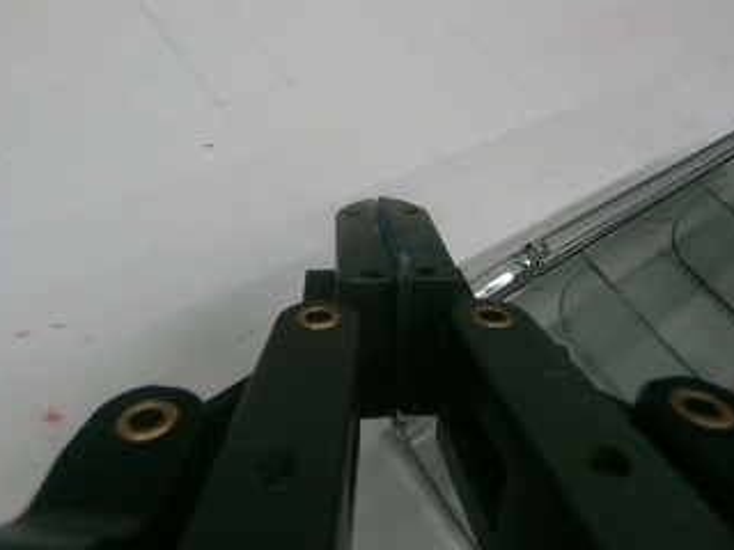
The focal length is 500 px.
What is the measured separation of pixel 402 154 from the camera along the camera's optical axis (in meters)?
0.181

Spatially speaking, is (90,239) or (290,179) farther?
(290,179)

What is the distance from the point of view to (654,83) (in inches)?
9.32

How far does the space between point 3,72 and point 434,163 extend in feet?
0.500

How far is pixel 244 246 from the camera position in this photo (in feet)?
0.485

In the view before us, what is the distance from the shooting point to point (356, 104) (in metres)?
0.190

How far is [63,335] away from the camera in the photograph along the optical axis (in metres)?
0.124

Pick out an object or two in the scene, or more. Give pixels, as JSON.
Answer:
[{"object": "box", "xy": [714, 264]}]

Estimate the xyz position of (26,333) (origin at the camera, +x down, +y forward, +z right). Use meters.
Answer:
(0.015, 0.122, -0.086)

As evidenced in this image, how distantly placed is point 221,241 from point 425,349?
0.281ft

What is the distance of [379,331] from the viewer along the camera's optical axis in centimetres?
8.5

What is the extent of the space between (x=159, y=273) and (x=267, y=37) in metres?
0.116

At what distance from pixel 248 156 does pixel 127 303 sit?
0.064m

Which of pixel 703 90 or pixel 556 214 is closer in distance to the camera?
pixel 556 214

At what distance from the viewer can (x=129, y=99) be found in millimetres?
170

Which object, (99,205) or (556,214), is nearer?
(99,205)

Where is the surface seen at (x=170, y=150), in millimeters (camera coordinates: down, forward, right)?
(-41, 162, -65)

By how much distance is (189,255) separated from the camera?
143mm
